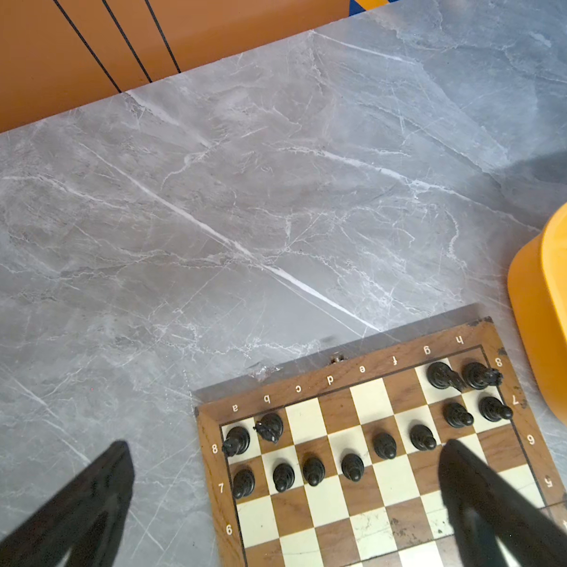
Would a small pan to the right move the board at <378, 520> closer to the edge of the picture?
No
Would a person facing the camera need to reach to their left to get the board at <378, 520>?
Yes
